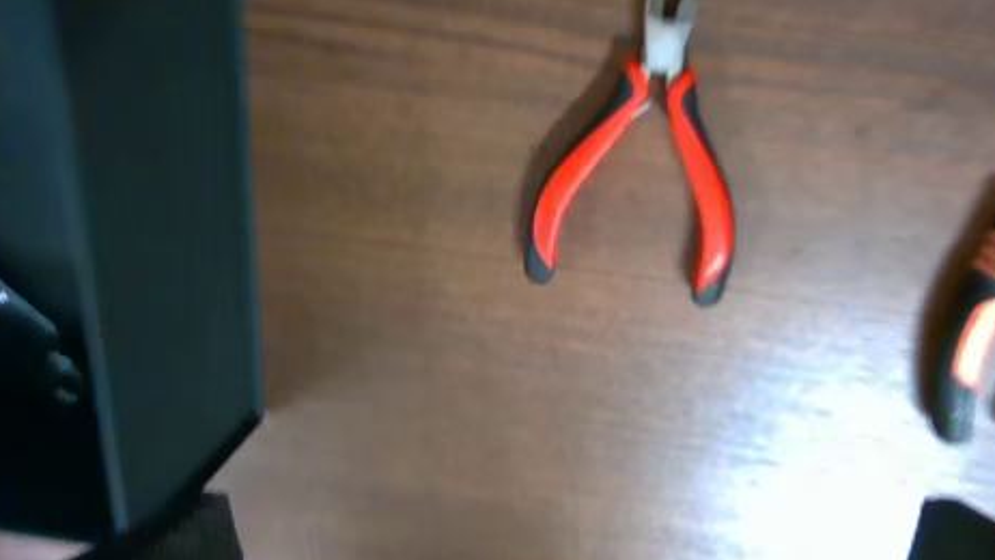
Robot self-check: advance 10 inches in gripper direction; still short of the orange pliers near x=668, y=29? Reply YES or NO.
NO
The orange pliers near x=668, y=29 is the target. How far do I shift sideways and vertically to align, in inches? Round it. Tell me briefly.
About 1 inch to the right and 2 inches up.
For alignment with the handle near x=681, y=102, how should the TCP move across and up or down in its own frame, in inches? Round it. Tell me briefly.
Move the gripper 1 inch right and 1 inch up.
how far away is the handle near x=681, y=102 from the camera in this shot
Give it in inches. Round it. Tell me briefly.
Looks like 9 inches.
